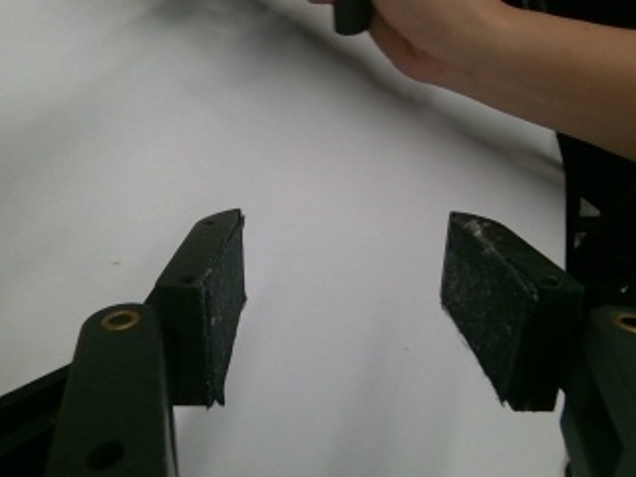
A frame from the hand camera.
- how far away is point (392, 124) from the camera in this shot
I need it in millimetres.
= 290
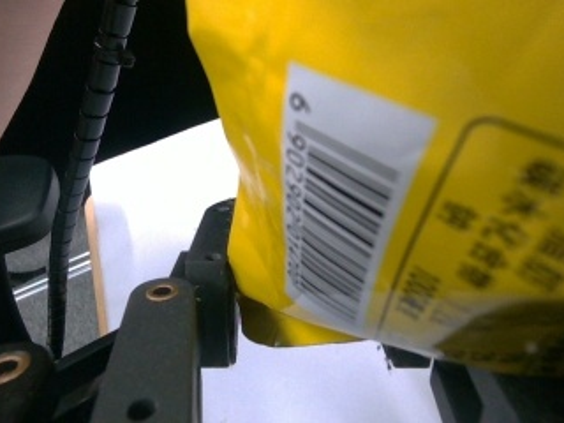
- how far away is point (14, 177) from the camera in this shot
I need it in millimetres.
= 247
